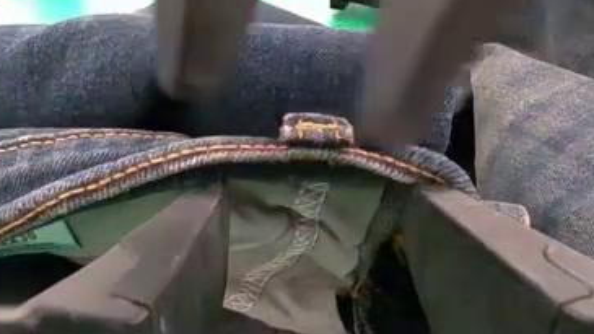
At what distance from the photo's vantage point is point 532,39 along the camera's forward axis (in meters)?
0.28

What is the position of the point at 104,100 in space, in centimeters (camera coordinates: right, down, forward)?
(-4.4, -1.5, 11.6)

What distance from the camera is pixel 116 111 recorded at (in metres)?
0.12

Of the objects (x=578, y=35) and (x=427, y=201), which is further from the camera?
(x=578, y=35)

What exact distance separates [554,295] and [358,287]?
2.37 inches

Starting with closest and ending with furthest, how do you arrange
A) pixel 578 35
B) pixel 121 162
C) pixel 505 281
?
pixel 505 281, pixel 121 162, pixel 578 35

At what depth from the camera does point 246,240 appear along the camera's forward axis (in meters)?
0.12

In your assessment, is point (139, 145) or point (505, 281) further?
point (139, 145)

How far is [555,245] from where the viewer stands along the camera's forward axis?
0.08m

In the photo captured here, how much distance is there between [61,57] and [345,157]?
0.07m

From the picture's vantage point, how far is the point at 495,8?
81mm

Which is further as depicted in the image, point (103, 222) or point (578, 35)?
point (578, 35)

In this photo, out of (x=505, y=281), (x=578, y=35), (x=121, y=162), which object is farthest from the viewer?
(x=578, y=35)

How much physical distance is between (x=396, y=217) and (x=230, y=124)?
4.2 cm

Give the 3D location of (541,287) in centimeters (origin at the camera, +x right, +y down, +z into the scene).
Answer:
(2.9, 1.4, 6.6)

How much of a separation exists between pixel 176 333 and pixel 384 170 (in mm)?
50

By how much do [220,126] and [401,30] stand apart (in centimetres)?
5.0

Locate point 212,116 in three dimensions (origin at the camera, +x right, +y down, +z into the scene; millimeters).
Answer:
(-19, -12, 119)

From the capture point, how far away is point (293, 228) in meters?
0.12

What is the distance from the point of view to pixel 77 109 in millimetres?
116

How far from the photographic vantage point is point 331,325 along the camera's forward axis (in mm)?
128

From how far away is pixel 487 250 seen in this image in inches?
2.98
